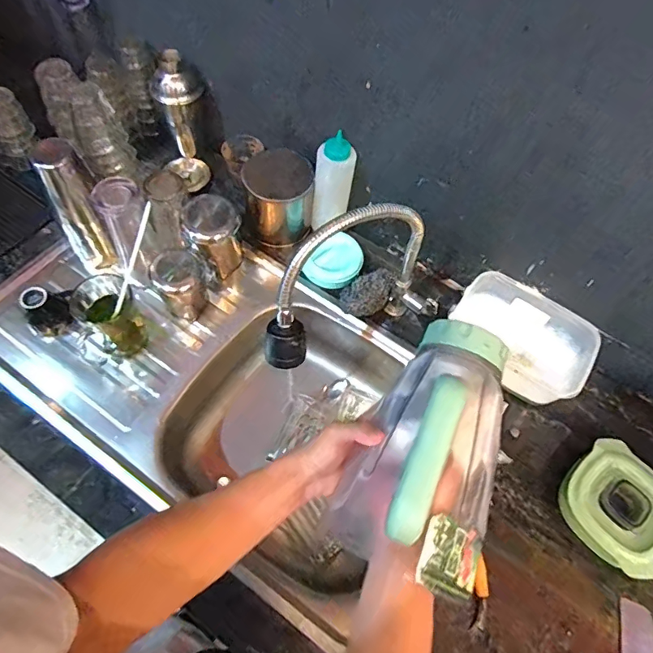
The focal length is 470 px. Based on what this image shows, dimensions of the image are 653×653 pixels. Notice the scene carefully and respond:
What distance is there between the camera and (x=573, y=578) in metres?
0.601

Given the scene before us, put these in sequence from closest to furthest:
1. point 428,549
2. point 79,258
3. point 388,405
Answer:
point 428,549, point 388,405, point 79,258

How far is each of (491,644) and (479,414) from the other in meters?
0.323

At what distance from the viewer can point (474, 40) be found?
50.6cm

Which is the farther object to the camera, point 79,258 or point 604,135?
point 79,258

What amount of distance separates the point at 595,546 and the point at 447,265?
0.445 metres

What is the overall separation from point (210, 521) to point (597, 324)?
58.3 cm

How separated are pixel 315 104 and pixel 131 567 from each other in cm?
63.4

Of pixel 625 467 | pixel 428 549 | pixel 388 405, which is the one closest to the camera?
pixel 428 549

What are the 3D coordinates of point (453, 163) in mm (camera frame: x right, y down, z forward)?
(172, -222, 626)

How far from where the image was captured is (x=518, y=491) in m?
0.658

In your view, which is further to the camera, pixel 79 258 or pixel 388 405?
pixel 79 258

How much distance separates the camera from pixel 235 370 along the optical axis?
0.786 m

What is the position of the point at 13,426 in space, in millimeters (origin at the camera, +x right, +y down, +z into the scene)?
(-427, 135, 654)

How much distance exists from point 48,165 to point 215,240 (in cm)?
23.0

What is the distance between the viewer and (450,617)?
1.903 feet

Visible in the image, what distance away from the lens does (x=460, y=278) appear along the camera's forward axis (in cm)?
77.7

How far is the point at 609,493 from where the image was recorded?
629 millimetres

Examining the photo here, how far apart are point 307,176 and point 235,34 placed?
0.245 m

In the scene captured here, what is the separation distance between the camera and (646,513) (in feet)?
2.011

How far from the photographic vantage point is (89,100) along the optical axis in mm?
638

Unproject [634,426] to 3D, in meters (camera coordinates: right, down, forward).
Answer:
(0.478, 0.154, 0.727)

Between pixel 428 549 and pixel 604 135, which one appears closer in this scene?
pixel 428 549
